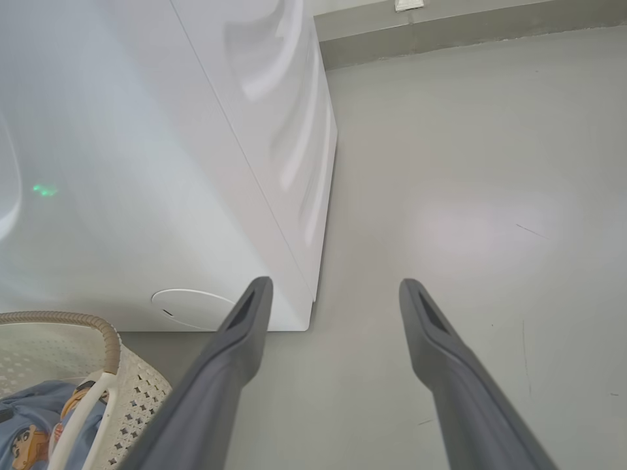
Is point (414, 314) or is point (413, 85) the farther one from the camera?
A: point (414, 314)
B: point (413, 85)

B: point (413, 85)

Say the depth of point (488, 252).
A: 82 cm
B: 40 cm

B: 40 cm

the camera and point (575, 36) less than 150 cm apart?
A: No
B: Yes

B: Yes

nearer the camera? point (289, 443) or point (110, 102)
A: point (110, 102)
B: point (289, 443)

A: point (110, 102)

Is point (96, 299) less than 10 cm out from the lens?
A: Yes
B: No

B: No

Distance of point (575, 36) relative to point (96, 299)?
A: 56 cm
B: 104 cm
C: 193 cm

B: 104 cm

